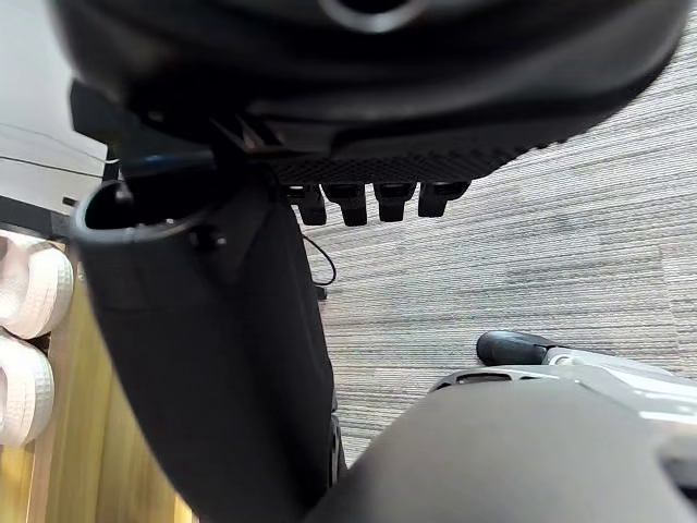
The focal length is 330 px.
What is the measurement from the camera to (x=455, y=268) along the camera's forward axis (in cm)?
59.8

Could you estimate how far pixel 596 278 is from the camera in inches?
19.57

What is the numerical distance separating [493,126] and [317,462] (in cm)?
6.7

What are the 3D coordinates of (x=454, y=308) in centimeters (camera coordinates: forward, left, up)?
(58.5, -17.9, -7.3)

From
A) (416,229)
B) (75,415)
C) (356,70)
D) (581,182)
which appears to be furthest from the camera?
(416,229)

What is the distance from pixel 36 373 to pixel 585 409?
383 mm

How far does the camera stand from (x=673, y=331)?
0.444 m

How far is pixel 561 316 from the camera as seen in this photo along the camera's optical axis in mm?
508

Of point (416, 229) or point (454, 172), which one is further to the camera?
point (416, 229)

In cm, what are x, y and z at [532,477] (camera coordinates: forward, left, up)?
(6.0, -3.3, -3.8)

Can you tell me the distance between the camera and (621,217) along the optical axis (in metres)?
0.498

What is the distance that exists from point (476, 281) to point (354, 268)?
0.247 m

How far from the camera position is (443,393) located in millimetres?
99

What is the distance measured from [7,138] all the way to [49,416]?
1.100 meters

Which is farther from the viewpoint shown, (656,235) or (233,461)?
(656,235)

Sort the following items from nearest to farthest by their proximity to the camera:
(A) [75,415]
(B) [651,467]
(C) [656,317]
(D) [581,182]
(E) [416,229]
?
(B) [651,467]
(A) [75,415]
(C) [656,317]
(D) [581,182]
(E) [416,229]

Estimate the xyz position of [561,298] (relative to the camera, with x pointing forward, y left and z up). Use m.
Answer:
(0.513, -0.323, -0.047)

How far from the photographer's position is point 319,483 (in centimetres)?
6.4

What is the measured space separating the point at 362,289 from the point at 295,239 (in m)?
0.618

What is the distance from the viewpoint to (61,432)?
0.305 m

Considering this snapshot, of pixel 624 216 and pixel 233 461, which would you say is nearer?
pixel 233 461

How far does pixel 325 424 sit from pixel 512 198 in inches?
23.79

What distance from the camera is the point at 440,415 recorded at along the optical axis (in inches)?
3.40
